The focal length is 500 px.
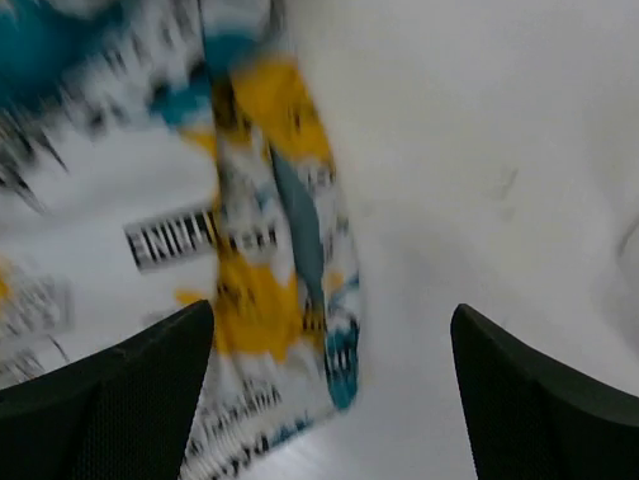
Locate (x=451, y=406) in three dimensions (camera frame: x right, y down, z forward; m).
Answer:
(0.084, 0.105, 0.307)

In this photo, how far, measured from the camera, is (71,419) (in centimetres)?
7.8

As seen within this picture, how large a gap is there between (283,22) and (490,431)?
0.691 ft

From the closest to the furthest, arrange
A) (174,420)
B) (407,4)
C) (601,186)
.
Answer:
(174,420) < (407,4) < (601,186)

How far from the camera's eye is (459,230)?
0.934ft

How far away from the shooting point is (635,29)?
0.278m

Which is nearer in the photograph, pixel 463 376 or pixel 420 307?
pixel 463 376

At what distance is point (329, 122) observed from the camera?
0.261 metres

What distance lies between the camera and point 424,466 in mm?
313

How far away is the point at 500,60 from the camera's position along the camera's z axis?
269 millimetres

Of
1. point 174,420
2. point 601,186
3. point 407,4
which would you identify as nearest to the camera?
point 174,420

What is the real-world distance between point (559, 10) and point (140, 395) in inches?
11.27

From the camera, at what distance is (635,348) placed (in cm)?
32.2

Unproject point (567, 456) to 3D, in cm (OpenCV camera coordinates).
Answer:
(3.5, 3.1, 6.8)

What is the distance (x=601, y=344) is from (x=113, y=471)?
320 mm

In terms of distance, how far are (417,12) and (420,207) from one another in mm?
103

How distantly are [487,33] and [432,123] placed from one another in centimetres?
5.6

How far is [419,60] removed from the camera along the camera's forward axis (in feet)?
0.860

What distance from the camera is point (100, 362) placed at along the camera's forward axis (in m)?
0.099

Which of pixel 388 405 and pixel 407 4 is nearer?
pixel 407 4

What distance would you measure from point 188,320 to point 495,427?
79mm

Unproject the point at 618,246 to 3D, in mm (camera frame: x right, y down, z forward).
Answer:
(190, 4, 304)

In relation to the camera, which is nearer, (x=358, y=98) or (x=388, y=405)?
(x=358, y=98)
